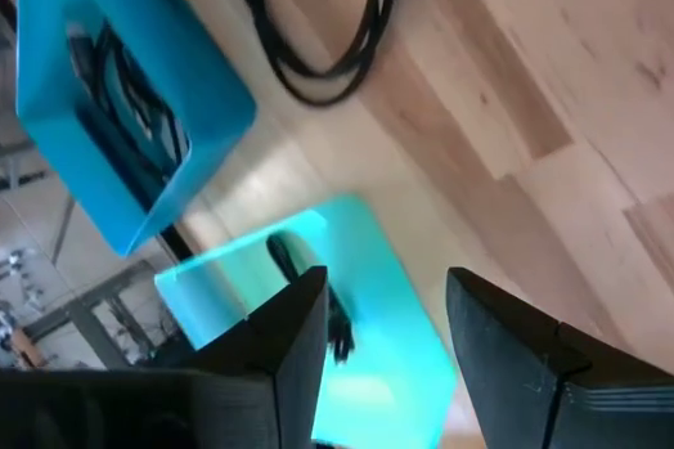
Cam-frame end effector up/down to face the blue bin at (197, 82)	up
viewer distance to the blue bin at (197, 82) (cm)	28
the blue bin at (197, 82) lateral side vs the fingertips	left
